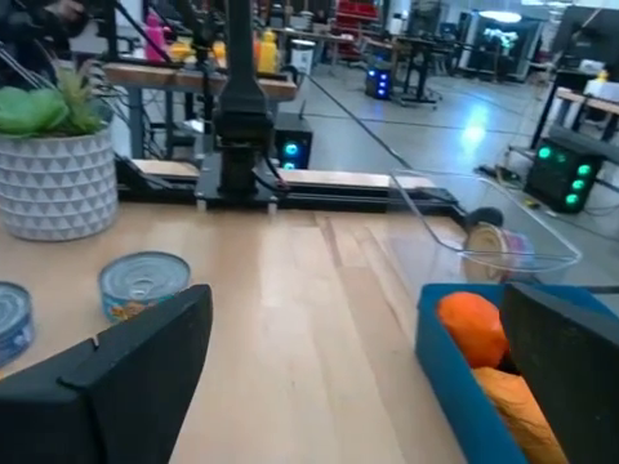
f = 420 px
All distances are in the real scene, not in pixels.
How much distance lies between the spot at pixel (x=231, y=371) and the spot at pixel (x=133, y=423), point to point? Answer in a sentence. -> Taking depth into account, the spot at pixel (x=231, y=371) and the spot at pixel (x=133, y=423) are 31 cm apart.
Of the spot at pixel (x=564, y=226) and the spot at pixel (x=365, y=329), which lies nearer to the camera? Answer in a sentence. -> The spot at pixel (x=564, y=226) and the spot at pixel (x=365, y=329) differ in depth, and the closer of them is the spot at pixel (x=365, y=329).
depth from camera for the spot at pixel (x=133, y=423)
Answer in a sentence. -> The spot at pixel (x=133, y=423) appears at a camera distance of 7 cm.
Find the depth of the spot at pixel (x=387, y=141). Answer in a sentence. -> The photo places the spot at pixel (x=387, y=141) at a depth of 425 cm.
